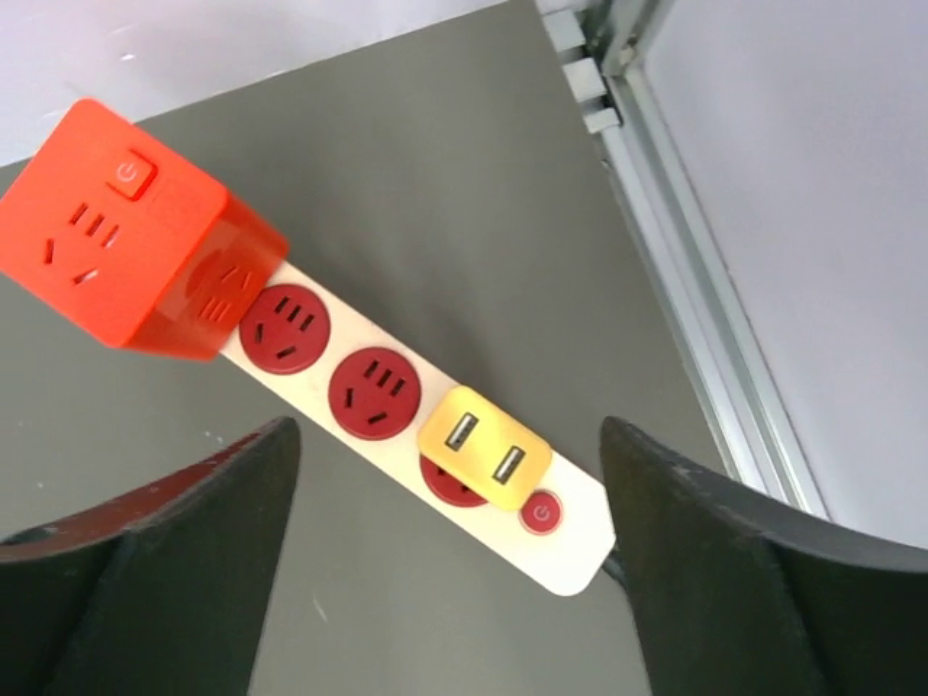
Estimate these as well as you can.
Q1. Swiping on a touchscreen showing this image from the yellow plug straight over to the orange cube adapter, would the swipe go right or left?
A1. left

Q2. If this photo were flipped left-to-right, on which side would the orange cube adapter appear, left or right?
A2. right

